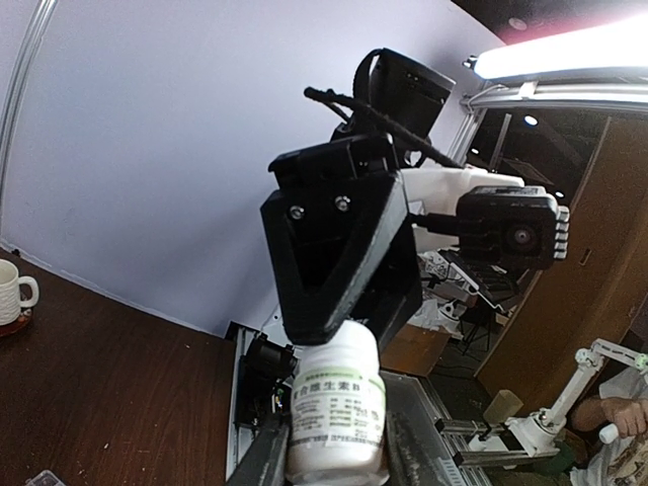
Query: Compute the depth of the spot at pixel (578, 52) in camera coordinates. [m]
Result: ~0.328 metres
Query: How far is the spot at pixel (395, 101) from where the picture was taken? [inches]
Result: ~7.9 inches
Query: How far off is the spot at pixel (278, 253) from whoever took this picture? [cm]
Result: ~13.5 centimetres
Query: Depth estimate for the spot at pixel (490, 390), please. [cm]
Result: ~262.7 centimetres
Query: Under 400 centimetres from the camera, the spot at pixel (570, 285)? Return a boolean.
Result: true
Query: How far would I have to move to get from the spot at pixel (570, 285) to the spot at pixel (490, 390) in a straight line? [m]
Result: ~1.140 metres
